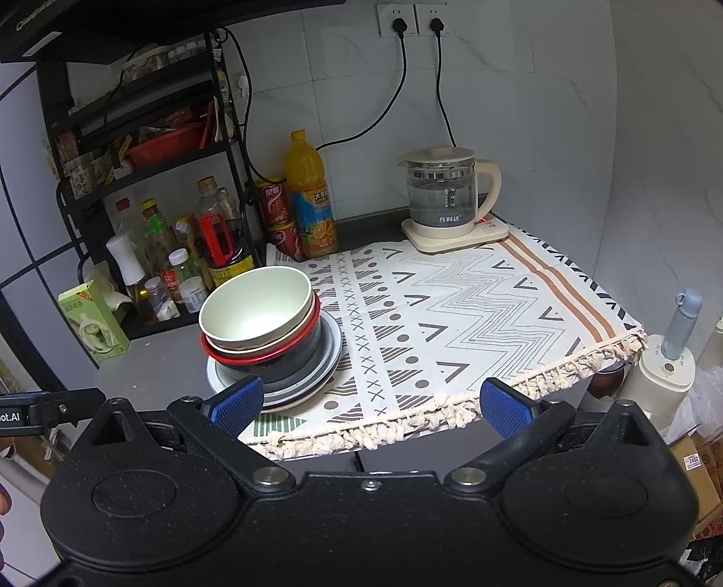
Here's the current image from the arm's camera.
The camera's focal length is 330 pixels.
Please compare the patterned cloth located at (452, 316) and the point at (285, 362) and say which is nearer to the camera.
point at (285, 362)

How far away does the point at (376, 123) sit from the point where this was shot (meters)? Leave out the unit.
0.677

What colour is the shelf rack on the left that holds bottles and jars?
Black

What depth would a depth sensor at the camera report for the point at (265, 275) (meters)? Leave out the unit.
0.459

Is the distance from the camera to the point at (296, 286) smaller than the distance from the camera to the point at (285, 167)? Answer yes or no.
yes

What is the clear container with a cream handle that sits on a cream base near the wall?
It is a glass electric kettle.

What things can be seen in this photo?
There is a stack of bowls and plates, a patterned cloth with tassels, an electric kettle, a rack of bottles and jars, some cans, a yellow bottle, a green box, wall sockets with plugs, and a black gripper in front.

